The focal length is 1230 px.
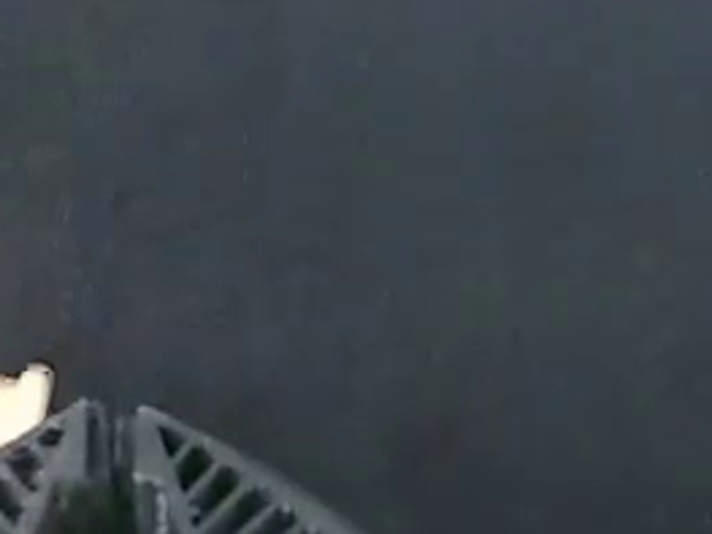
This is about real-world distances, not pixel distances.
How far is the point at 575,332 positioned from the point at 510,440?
2.5cm

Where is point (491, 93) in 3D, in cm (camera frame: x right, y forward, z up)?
(2.8, 25.8, 3.6)

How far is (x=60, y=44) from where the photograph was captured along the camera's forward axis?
264 millimetres

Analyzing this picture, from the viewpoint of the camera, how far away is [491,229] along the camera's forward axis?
0.803 ft

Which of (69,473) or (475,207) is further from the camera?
(475,207)

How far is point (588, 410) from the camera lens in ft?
0.751

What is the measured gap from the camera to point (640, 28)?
10.44 inches

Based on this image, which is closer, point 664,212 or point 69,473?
point 69,473

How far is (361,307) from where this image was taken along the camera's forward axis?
0.237 metres

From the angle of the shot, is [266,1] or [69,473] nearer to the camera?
[69,473]

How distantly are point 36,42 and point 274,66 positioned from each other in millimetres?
54

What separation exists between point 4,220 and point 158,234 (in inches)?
1.28

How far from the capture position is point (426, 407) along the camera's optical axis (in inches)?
9.02

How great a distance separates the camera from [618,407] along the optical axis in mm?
229

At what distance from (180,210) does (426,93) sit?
0.057 meters

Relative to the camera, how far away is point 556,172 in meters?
0.250

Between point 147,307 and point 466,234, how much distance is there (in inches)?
2.51

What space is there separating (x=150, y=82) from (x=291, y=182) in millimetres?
40

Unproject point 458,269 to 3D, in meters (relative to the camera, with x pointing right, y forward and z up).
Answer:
(0.019, 0.241, 0.000)

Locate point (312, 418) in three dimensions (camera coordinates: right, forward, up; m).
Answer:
(-0.008, 0.228, -0.028)

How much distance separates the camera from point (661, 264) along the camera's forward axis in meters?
0.242
